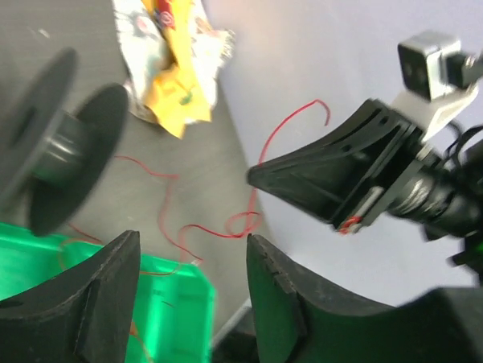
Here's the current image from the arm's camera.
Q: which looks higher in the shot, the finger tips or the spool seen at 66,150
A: The spool seen at 66,150 is higher in the shot.
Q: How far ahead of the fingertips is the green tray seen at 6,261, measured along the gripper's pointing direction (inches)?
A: Estimated 5.1 in.
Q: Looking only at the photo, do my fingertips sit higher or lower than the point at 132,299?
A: In the photo, the fingertips appear higher than the point at 132,299.
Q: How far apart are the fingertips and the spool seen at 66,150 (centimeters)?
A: Close to 25.6 cm.
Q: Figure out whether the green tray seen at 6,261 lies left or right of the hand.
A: Confirmed: left.
